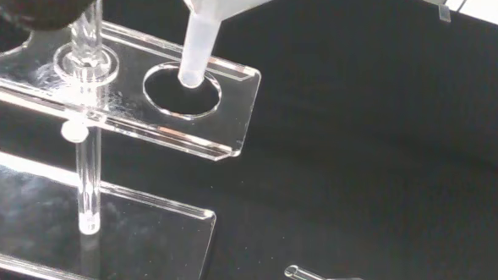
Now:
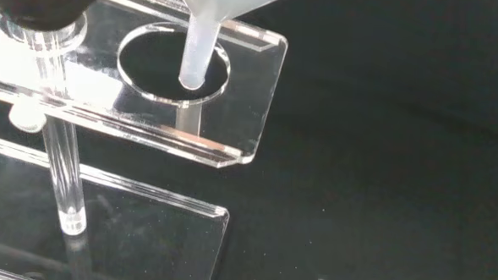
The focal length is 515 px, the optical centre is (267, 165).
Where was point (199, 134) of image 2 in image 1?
[200, 137]
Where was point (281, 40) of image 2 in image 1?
[256, 72]
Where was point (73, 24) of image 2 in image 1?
[110, 64]
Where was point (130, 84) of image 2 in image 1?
[151, 102]
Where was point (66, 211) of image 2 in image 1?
[85, 213]
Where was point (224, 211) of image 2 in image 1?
[211, 213]
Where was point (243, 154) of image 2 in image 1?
[233, 149]
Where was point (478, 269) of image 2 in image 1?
[421, 256]
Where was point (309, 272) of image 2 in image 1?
[282, 261]
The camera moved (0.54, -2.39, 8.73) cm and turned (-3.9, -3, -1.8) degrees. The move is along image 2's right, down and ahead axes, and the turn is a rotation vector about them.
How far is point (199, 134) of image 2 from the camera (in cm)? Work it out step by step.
Match in image 1: (200, 137)
Lens distortion: small
Without the rotation = (200, 137) rotated by (3.9, 3, 1.8) degrees = (228, 100)
Shift in y = 100 - 134 = -34 px
Pixels from centre = 100 - 165 = -65 px
Depth = (focal length * move down - pixels from centre * move ahead) / shift = (515 * (-2.39) - (-65) * 8.73) / (-34) = (-1230.85 - (-567.45)) / (-34) = -663.4 / (-34) = 19.5 cm
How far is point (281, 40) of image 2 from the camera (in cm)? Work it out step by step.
Match in image 1: (256, 72)
Lens distortion: small
Without the rotation = (256, 72) rotated by (3.9, 3, 1.8) degrees = (287, 35)
Shift in x = 287 - 281 = 6 px, too small to triangulate
Estimated depth ~ 23.7 cm
